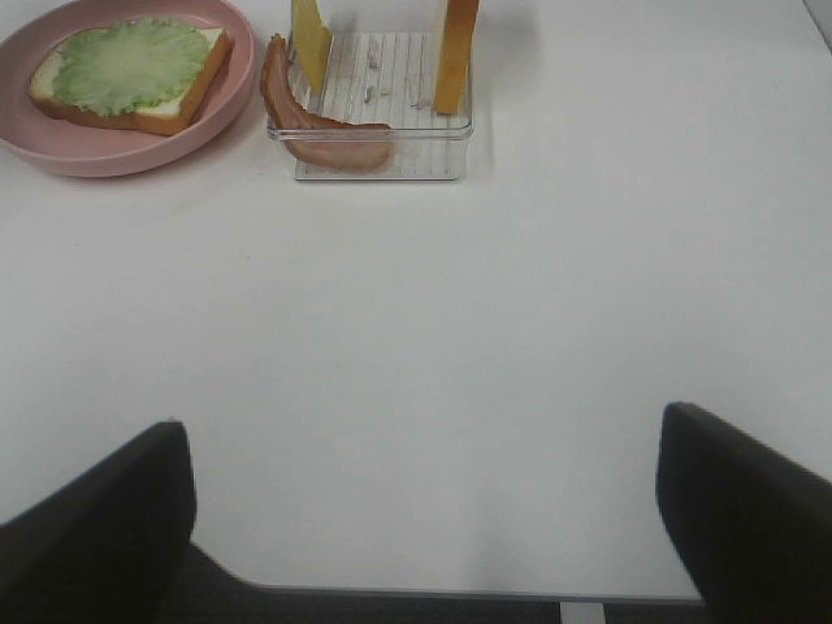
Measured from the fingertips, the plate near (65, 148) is 17 inches away.
